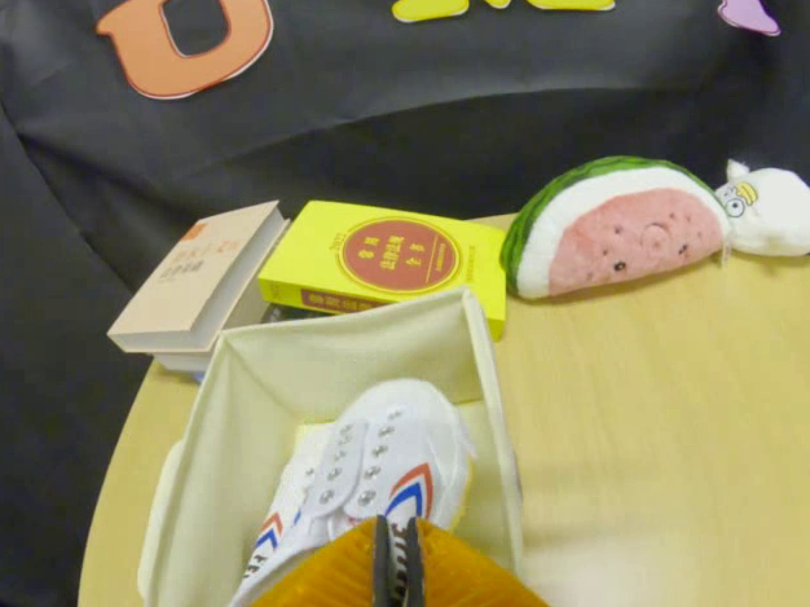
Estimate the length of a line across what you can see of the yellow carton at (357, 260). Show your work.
Real size: about 25.3 cm
Opposite edges: (275, 248), (504, 283)
Apparent size = sqrt((504 - 275)^2 + (283 - 248)^2) = 232 px
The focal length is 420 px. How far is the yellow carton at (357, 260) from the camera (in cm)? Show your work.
Distance = focal length * real size / apparent size = 420 * 25.3 / 232 = 45.8 cm
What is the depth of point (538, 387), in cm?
38.1
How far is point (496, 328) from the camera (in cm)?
40.8
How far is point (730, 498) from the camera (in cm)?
23.9
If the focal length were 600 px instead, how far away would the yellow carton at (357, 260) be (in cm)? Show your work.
Distance = focal length * real size / apparent size = 600 * 25.3 / 232 = 65.4 cm
